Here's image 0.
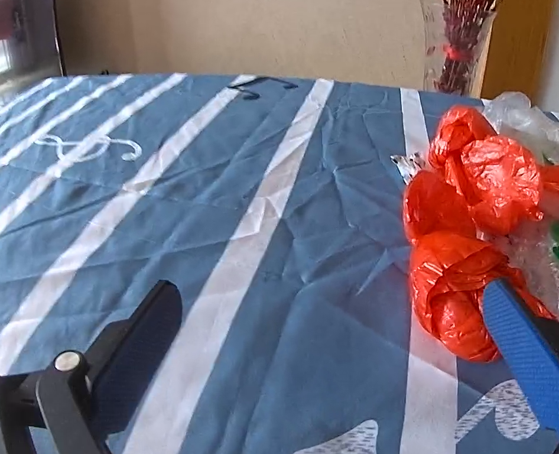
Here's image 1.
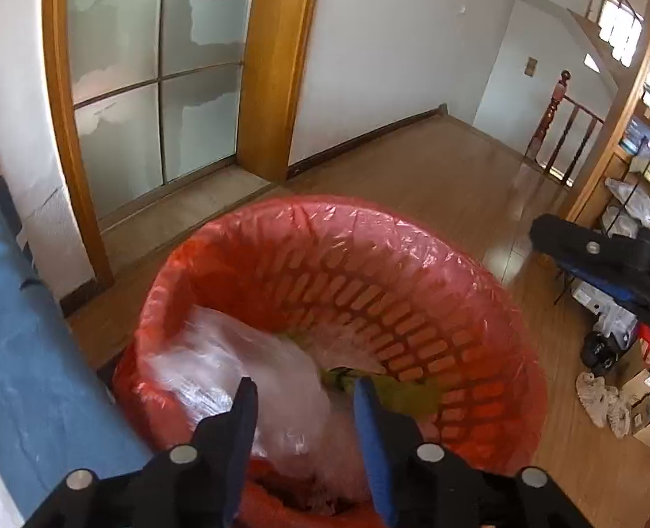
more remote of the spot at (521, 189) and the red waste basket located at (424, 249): the spot at (521, 189)
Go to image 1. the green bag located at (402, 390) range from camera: 0.33 metres
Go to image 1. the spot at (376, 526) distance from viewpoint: 0.13 metres
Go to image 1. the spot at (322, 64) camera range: 1.47 metres
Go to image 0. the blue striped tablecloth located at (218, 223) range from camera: 0.28 metres
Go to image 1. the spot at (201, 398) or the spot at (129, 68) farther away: the spot at (129, 68)
